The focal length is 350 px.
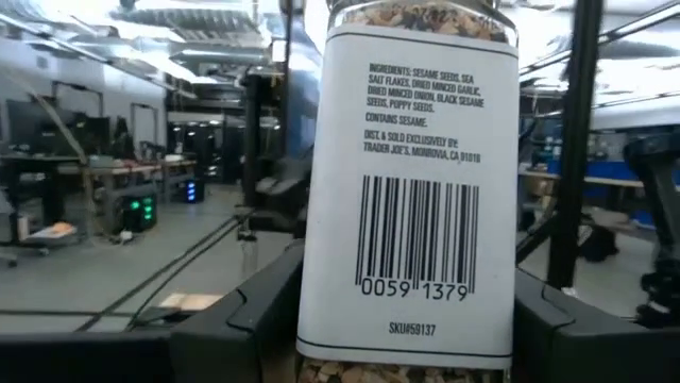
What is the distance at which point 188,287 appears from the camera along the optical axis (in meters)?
2.699

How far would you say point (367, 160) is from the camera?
0.071 meters

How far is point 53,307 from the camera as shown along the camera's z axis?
2291 millimetres

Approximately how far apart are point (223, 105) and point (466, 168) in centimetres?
558.3

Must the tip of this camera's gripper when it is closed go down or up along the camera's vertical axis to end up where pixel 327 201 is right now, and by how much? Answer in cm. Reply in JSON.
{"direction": "up", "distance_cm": 1.8}

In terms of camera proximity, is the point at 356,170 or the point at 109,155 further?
the point at 109,155

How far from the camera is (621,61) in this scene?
4.134 m

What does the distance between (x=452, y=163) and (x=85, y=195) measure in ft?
14.914

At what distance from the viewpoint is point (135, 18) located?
13.805ft

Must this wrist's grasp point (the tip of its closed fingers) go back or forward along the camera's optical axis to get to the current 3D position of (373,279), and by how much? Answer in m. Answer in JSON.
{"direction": "back", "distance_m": 0.041}

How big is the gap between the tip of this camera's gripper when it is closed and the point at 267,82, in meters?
0.979

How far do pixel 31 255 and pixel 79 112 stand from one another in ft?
5.632

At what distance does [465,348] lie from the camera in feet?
0.222

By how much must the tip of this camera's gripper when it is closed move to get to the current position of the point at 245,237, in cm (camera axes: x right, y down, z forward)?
(-30.7, 11.2, 94.2)

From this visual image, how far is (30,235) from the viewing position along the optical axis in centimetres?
318.2

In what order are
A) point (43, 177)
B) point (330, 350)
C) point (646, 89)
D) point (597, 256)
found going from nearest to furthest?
point (330, 350), point (43, 177), point (597, 256), point (646, 89)

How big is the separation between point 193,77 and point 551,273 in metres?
5.368

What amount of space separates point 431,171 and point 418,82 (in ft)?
0.064

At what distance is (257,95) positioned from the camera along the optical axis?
0.997 meters

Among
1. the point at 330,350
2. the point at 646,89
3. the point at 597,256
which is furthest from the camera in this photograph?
the point at 646,89

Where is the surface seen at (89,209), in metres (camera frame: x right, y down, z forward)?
(-2.725, 0.152, 3.667)

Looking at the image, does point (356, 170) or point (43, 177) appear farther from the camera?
point (43, 177)

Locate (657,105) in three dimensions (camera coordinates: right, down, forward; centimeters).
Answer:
(372.8, -105.6, 404.1)

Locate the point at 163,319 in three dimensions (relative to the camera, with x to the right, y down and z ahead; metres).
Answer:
(-0.309, 0.214, 0.586)

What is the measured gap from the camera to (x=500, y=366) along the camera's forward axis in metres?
0.067

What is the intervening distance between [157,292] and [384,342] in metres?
3.004

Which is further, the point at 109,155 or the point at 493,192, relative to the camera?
the point at 109,155
